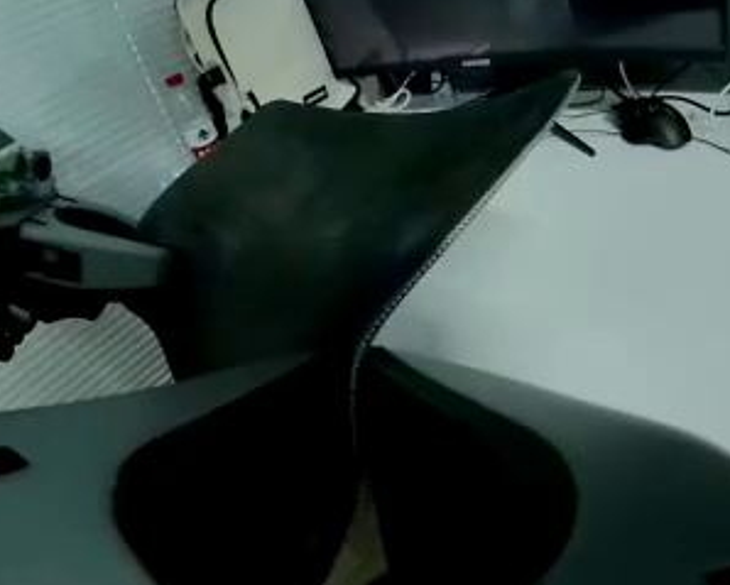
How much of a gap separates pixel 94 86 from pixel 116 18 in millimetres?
145

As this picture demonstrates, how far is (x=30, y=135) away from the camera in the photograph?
47.8cm

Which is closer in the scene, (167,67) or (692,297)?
(692,297)

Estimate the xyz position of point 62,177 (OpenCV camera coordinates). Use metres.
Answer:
(-0.564, -0.173, 0.547)

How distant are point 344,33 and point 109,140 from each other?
1.641ft

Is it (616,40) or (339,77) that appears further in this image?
(339,77)

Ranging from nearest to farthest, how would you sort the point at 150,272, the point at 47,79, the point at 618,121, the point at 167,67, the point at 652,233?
the point at 150,272 → the point at 652,233 → the point at 618,121 → the point at 47,79 → the point at 167,67

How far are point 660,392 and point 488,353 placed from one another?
0.117 m

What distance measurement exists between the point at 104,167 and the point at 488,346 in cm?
72.2

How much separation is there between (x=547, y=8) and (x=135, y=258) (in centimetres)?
47.8

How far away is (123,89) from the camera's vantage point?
1.836 ft

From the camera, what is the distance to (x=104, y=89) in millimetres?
535

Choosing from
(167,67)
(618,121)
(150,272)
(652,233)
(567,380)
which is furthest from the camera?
(167,67)

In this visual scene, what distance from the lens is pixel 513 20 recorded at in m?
0.351

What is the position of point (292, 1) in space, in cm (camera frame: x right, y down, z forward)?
(-12.9, -49.5, 49.6)

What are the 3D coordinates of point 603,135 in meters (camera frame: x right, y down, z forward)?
(0.311, -0.181, 0.397)

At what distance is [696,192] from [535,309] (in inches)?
8.49

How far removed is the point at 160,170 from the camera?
67.7 centimetres

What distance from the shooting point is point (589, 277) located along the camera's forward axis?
28.3 cm

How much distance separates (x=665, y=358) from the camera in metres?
0.218

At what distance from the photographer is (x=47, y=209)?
0.202 meters

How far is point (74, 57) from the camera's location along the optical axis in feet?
1.546

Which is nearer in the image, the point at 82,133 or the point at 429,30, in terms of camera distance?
the point at 429,30
